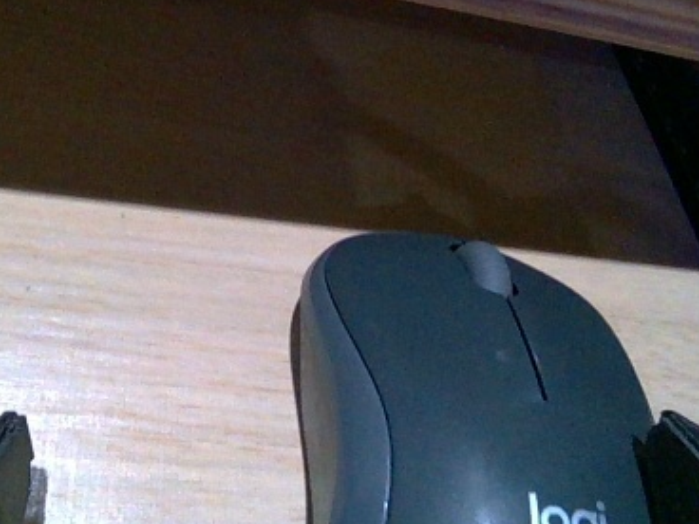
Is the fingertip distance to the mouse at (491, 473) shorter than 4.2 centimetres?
yes
